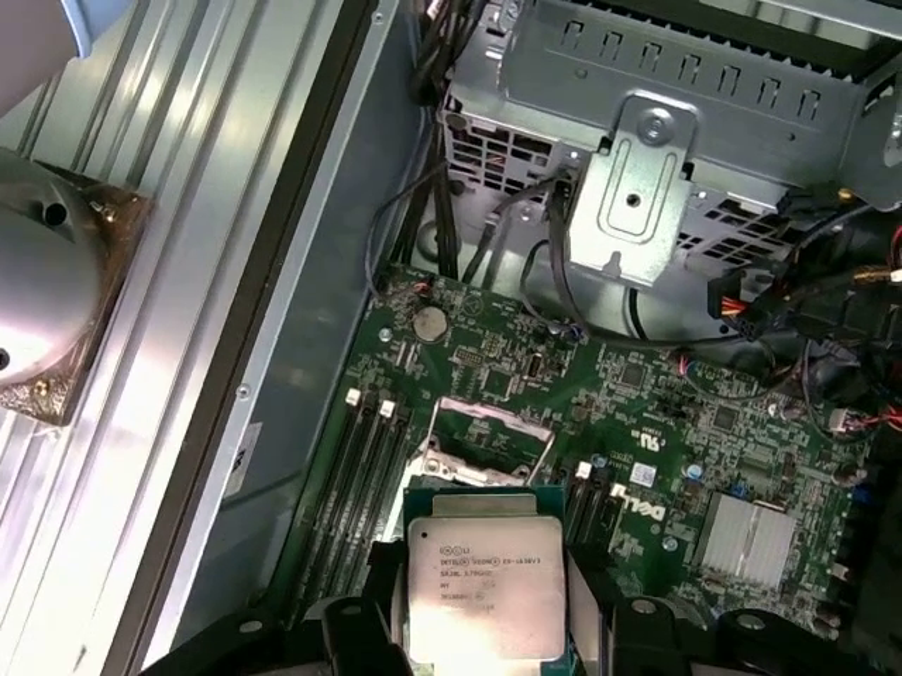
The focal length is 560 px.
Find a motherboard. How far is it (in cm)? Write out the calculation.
Location: (715, 499)
Edges: (325, 430), (845, 521)
Size in the image = sqrt((845 - 325)**2 + (521 - 430)**2) = 528 px
Real size ~ 30.5 cm
Depth = focal length * real size / size in the image = 560 * 30.5 / 528 = 32.3 cm
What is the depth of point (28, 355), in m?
0.333
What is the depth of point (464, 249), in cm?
35.4
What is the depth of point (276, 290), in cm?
18.6
